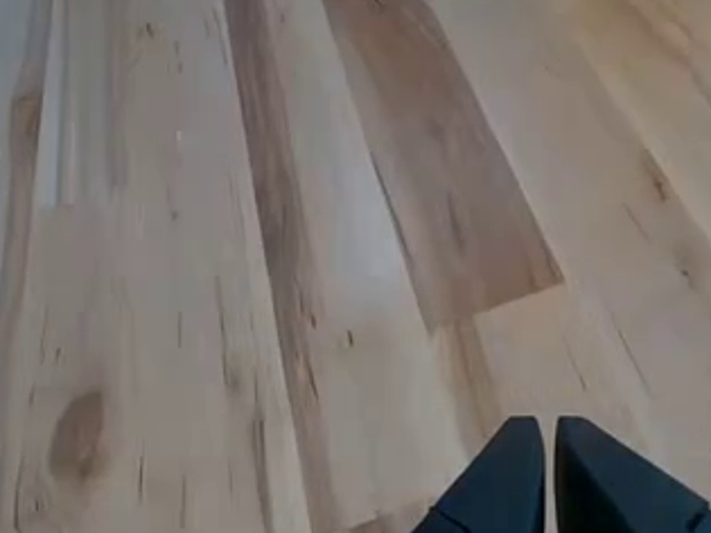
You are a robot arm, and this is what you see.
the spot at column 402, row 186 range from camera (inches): 10.2
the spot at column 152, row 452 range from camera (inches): 8.7
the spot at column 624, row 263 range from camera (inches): 8.2
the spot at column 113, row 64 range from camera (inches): 14.4
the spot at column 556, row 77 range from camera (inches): 10.6
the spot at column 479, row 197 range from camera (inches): 9.6
